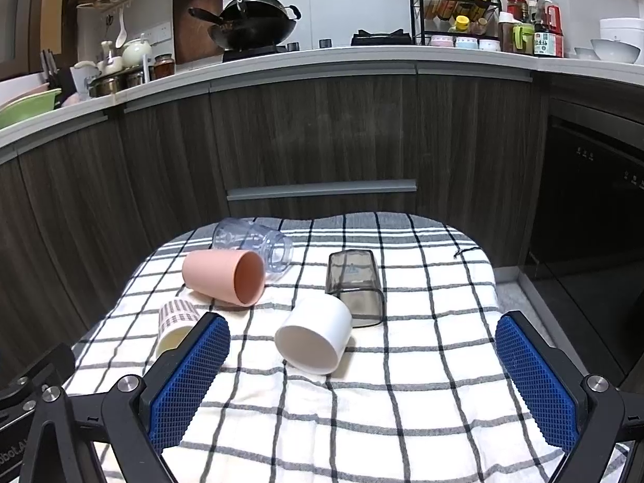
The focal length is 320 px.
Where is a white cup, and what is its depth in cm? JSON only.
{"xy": [312, 338], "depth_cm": 27.8}
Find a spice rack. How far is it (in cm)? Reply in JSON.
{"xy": [422, 1], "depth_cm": 100.0}
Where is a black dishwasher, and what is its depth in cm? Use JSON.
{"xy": [625, 192], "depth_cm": 51.3}
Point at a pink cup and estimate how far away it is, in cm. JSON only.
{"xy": [231, 277], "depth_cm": 36.0}
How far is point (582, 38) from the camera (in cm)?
75.4
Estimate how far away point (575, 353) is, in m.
0.695
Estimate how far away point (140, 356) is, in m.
0.298
